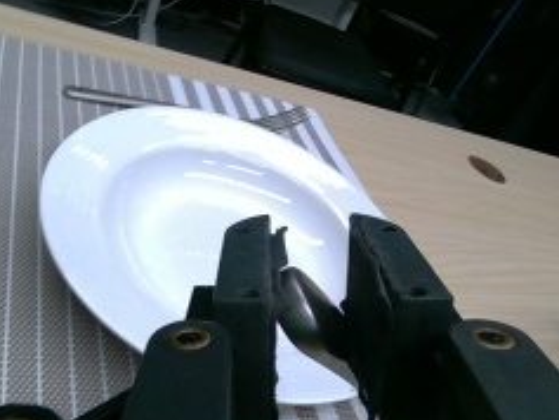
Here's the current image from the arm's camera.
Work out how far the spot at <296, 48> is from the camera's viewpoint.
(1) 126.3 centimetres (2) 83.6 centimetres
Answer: 1
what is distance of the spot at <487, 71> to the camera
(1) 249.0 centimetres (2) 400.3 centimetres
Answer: 1
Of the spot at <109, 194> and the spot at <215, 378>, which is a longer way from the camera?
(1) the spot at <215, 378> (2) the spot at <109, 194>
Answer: 2
